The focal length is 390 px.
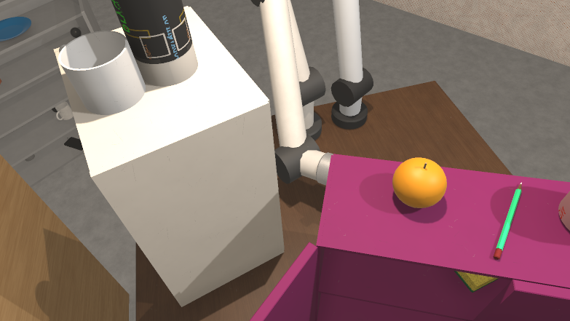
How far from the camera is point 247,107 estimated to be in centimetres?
52.8

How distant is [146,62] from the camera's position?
0.538 meters

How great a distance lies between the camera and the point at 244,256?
2.597 ft

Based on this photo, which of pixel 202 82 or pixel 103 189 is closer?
pixel 103 189

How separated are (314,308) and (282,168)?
1.001 feet

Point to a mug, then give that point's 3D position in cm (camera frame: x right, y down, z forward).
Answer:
[107,79], at (-23.0, -10.4, 49.4)

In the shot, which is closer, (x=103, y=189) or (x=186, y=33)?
(x=103, y=189)

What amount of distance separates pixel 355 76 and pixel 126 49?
0.629 meters

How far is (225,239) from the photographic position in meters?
0.709

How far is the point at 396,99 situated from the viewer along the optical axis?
1176mm

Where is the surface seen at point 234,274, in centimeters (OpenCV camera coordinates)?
(-10.7, 24.0, 82.0)

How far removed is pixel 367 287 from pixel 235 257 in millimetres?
267

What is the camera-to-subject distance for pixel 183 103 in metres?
0.540

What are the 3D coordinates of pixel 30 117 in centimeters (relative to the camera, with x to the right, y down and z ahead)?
(-135.9, -23.0, 202.9)

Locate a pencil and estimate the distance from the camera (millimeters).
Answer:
(507, 223), 528 millimeters

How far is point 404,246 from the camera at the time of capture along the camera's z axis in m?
0.521

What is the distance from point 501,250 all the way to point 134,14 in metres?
0.550

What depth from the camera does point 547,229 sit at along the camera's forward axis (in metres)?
0.528
